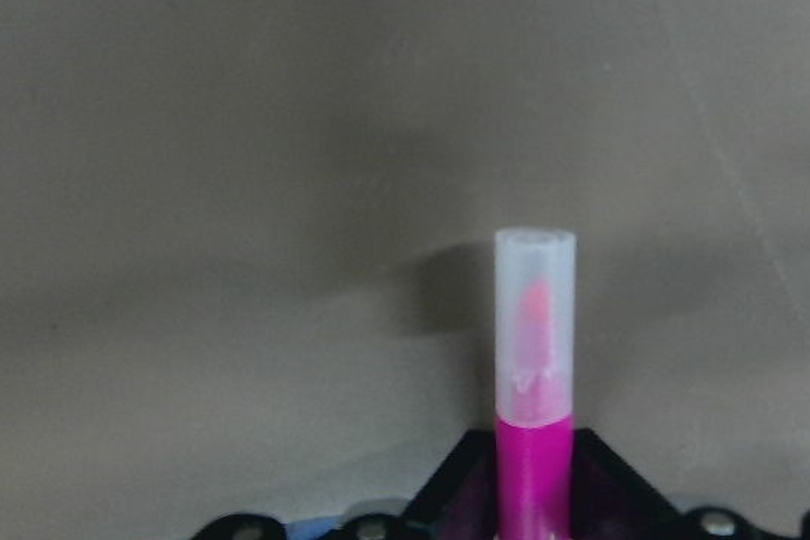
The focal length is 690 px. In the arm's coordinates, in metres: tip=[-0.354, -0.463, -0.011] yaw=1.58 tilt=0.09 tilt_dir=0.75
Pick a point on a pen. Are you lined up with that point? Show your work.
Pen: pixel (529, 428)
Going straight down, the gripper lands at: (527, 462)
Error right in the image ≈ -0.002 m
Error up in the image ≈ 0.020 m
Image right, in the arm's axes = (cos(yaw), sin(yaw)) = (cos(1.58), sin(1.58)) = (-0.009, 1.000)
Image up, in the arm's axes = (-sin(yaw), cos(yaw)) = (-1.000, -0.009)
Move = error right × image right + error up × image up = -0.002 × (-0.009, 1.000) + 0.020 × (-1.000, -0.009) = (-0.020, -0.002) m
Goal = tip + move = (-0.354, -0.463) + (-0.020, -0.002) = (-0.374, -0.465) m
Distance to move = √((-0.020)² + (-0.002)²) = 0.02010 m
Lined up (within 0.02 m)? 0.02010 ≥ 0.02, so no
